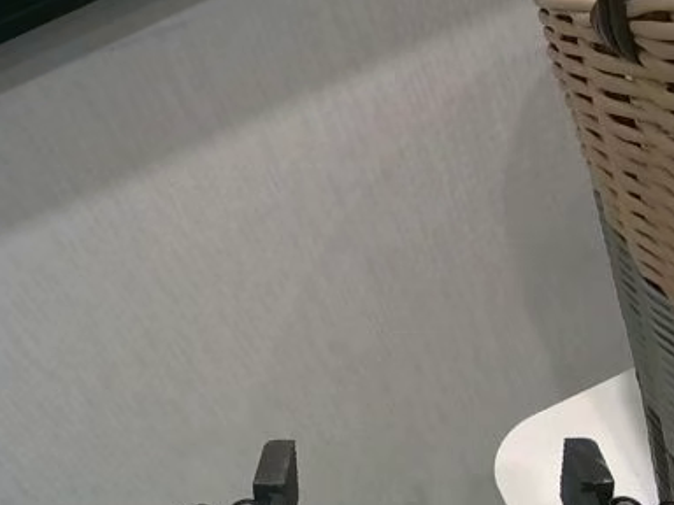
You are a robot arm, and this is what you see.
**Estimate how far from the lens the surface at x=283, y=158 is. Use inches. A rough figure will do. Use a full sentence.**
The surface at x=283, y=158 has a depth from the camera of 21 in.

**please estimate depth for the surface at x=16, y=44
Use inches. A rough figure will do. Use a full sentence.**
The surface at x=16, y=44 sits 19 in from the camera.

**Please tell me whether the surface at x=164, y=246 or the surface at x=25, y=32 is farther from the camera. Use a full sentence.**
Of the surface at x=164, y=246 and the surface at x=25, y=32, the one farther from the camera is the surface at x=164, y=246.

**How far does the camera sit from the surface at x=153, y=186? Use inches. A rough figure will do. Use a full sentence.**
From the lens, the surface at x=153, y=186 is about 21 in away.

